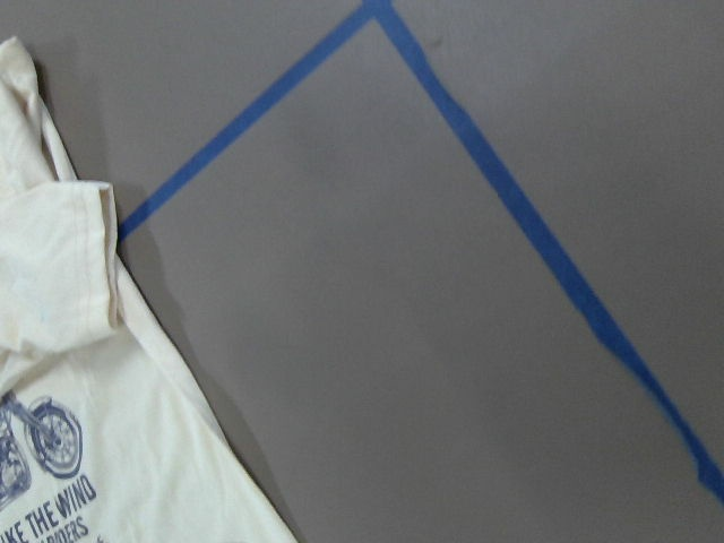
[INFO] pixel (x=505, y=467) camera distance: 23.5 centimeters
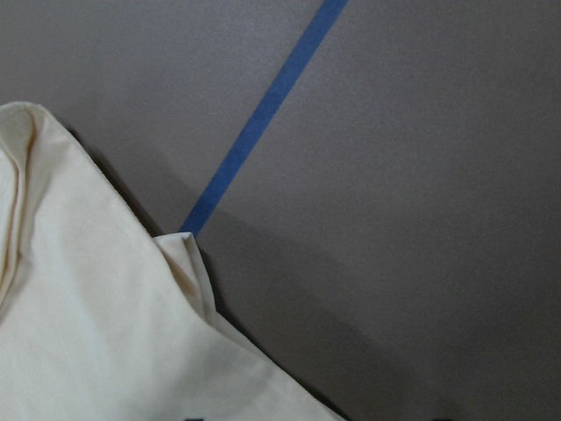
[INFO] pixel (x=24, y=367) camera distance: 22.4 centimeters
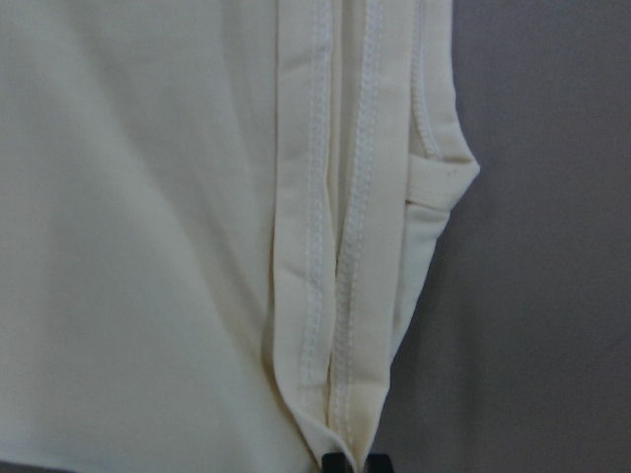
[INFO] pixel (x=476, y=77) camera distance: 17.6 centimeters
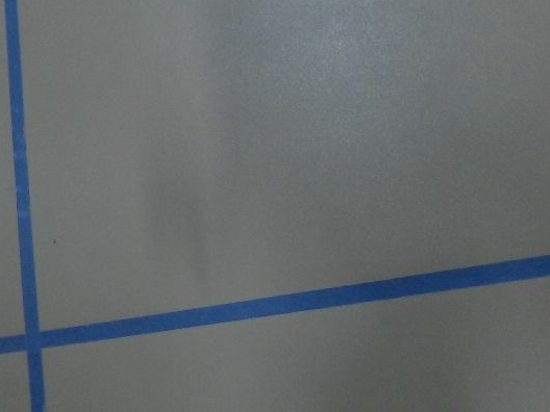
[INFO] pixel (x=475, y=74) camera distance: 25.5 centimeters
